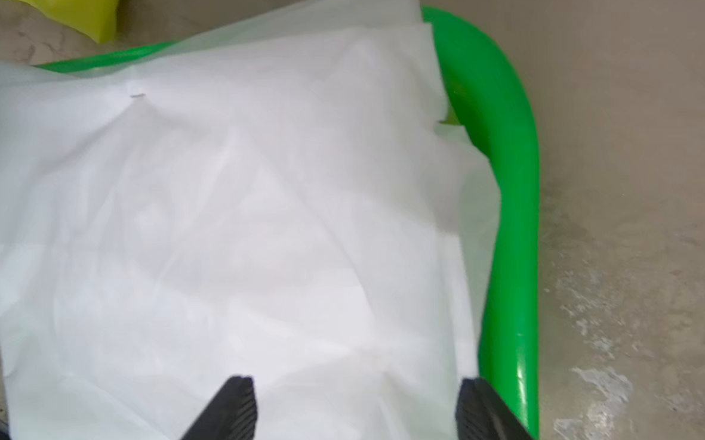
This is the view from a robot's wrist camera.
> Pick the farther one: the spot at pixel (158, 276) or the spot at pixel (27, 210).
The spot at pixel (27, 210)
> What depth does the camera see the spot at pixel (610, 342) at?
10.0 inches
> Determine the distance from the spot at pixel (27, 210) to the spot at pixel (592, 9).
14.2 inches
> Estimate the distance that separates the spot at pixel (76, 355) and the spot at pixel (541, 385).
11.6 inches
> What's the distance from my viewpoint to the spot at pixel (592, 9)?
8.7 inches
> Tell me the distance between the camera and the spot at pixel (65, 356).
10.3 inches
